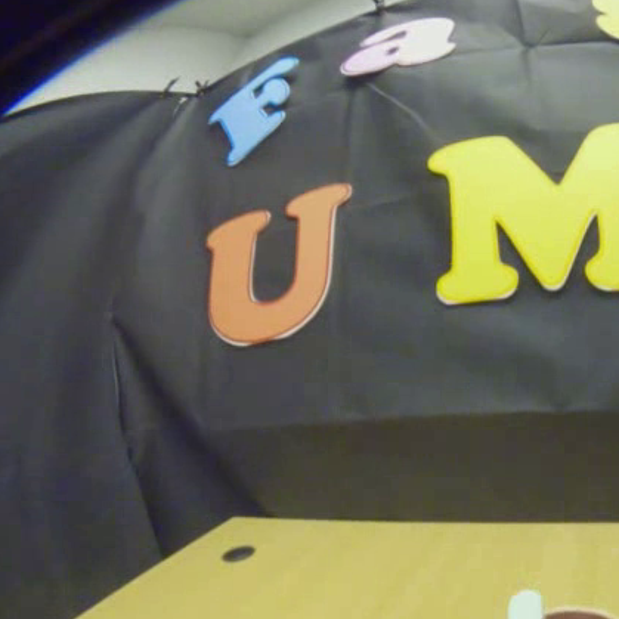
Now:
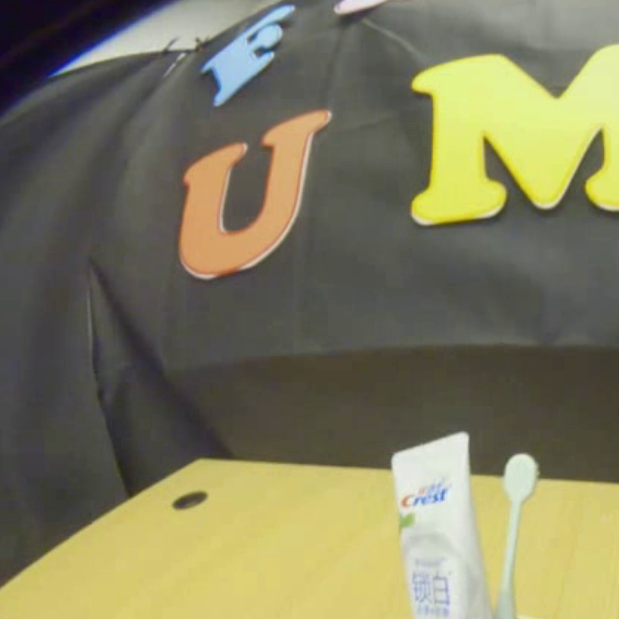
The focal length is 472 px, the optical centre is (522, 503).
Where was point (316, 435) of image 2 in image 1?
[355, 491]
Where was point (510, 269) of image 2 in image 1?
[524, 344]
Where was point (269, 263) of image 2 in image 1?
[304, 335]
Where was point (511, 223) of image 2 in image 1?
[524, 303]
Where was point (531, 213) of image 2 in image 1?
[540, 294]
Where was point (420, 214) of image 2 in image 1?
[444, 295]
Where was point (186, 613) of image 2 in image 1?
out of view
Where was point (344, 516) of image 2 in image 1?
[395, 560]
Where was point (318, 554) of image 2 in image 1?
[381, 592]
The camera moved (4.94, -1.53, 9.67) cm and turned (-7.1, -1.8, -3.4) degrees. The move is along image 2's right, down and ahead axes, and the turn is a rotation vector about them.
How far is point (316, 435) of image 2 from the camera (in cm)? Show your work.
In image 1: (355, 491)
Lens distortion: too large to triangulate
Depth by eye: about 59.5 cm
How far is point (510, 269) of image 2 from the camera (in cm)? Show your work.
In image 1: (524, 344)
Lens distortion: too large to triangulate
Depth by eye: about 45.9 cm
